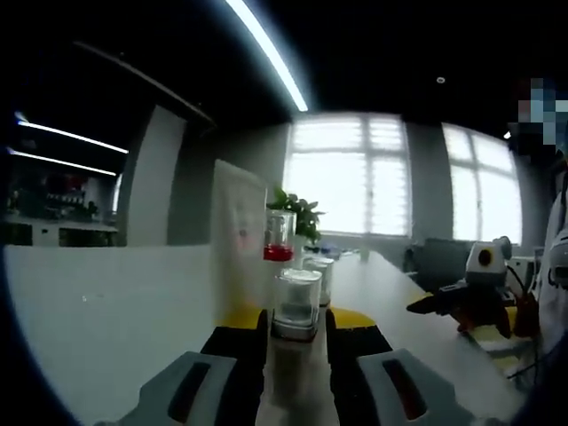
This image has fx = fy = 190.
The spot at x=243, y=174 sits 12 cm from the camera.
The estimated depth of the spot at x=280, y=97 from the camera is 231 cm.
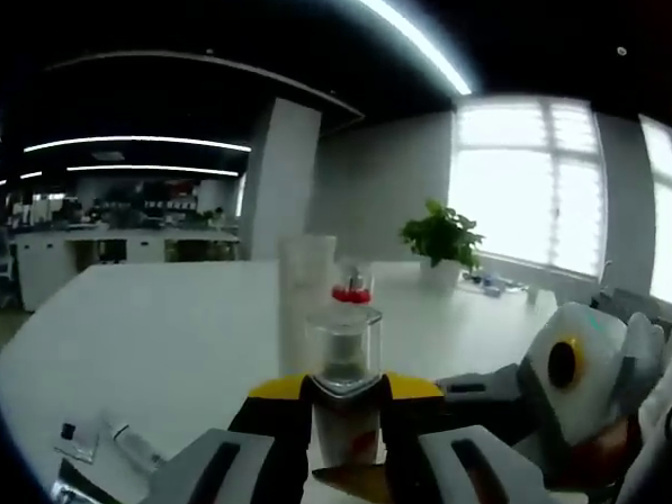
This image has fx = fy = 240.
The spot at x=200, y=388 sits 20 cm from the camera.
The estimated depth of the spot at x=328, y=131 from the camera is 346 cm.
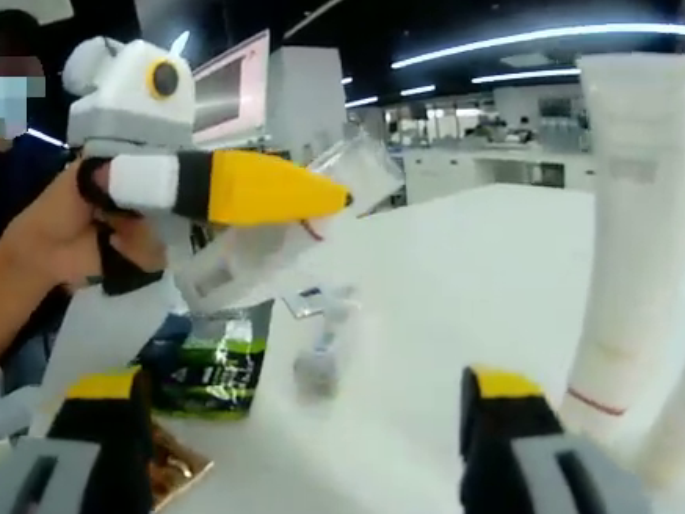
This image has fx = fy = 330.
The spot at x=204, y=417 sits 18 cm from the camera.
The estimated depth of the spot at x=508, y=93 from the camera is 465 cm.
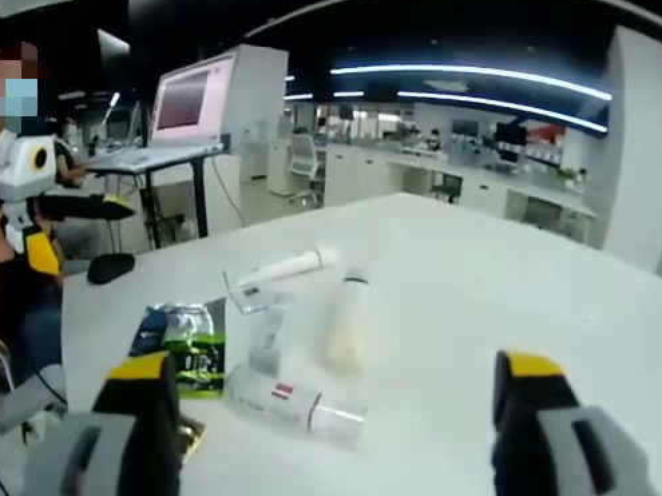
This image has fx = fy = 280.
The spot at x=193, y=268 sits 44 cm from the camera.
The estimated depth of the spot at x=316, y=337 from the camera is 32 cm.
